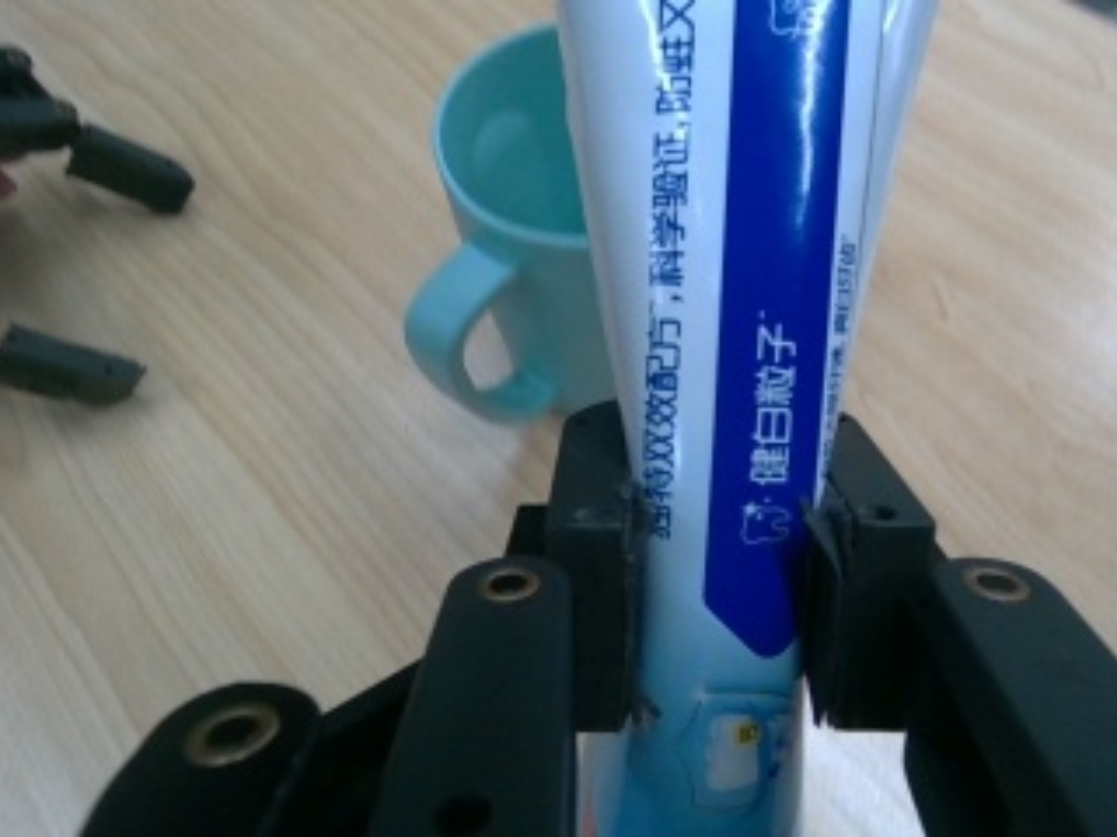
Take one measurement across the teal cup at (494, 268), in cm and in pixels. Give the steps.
True span ≈ 10.2 cm
Edge pixels: (462, 67), (518, 419)
Apparent span = √((518 − 462)² + (419 − 67)²) = 356 px
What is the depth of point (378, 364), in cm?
27.9
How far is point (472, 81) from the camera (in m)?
0.209
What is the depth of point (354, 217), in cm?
31.3
